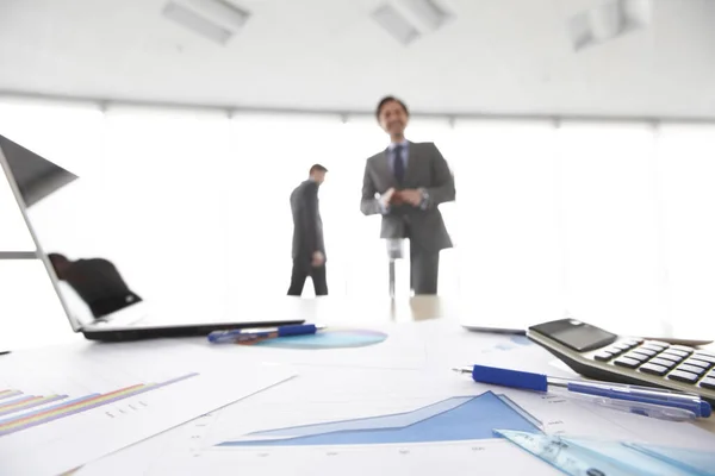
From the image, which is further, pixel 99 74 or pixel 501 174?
pixel 501 174

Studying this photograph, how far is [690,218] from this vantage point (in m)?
5.39

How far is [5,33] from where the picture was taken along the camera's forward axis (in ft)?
9.96

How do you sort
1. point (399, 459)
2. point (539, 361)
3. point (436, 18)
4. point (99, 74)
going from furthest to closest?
point (99, 74), point (436, 18), point (539, 361), point (399, 459)

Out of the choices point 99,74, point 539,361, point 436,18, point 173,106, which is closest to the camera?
point 539,361

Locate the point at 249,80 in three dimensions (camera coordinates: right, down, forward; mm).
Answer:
(-1094, -1601, 3902)

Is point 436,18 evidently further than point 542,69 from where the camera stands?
No

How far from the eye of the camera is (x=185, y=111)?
444 centimetres

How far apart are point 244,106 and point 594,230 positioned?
4.79m

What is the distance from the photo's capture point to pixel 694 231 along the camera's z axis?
541 cm

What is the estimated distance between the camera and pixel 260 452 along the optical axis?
0.22 metres

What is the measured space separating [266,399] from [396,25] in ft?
11.4

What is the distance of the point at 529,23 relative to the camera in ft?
10.2

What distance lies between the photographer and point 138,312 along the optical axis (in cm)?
84

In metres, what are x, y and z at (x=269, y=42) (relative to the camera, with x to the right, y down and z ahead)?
(-0.75, -1.68, 3.31)

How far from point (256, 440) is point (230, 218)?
15.1 feet

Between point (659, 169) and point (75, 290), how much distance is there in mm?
6680

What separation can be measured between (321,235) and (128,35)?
7.46 ft

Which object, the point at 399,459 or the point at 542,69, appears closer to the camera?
the point at 399,459

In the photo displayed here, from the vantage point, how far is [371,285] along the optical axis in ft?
15.0

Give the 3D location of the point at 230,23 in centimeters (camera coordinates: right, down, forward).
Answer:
(-100, -170, 303)

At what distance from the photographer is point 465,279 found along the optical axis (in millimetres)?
5016

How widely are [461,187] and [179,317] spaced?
182 inches
